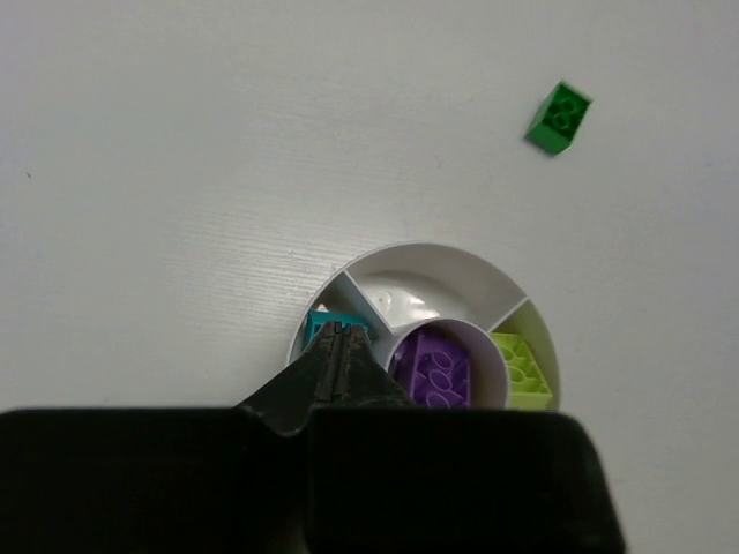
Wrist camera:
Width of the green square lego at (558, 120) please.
0.035 meters
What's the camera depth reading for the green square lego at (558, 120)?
0.367 meters
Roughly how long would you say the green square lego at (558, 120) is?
0.055 meters
